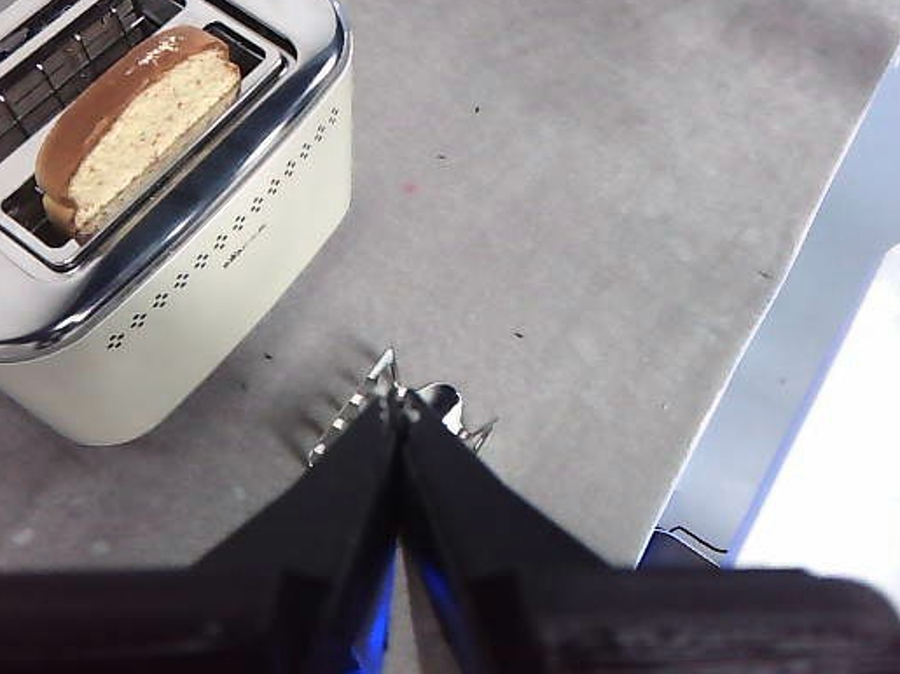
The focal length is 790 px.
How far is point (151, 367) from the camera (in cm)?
41.3
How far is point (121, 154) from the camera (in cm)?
33.6
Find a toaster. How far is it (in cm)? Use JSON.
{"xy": [102, 329], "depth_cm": 35.0}
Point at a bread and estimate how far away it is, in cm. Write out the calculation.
Position in the image: (161, 96)
Edge pixels: (45, 206), (218, 40)
Size in pixels = √((218 − 45)² + (206 − 40)²) = 240 px
True size ≈ 10.3 cm
Depth = focal length × true size ÷ size in pixels = 790 × 10.3 ÷ 240 = 33.9 cm
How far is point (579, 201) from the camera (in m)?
0.58
